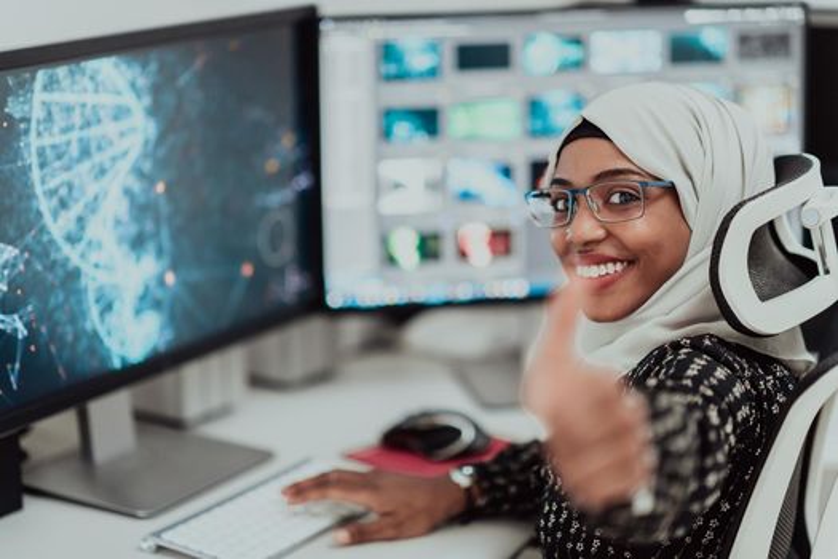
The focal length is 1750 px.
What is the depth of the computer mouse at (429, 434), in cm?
193.3
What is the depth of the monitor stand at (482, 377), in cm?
217.2
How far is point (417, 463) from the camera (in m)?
1.923
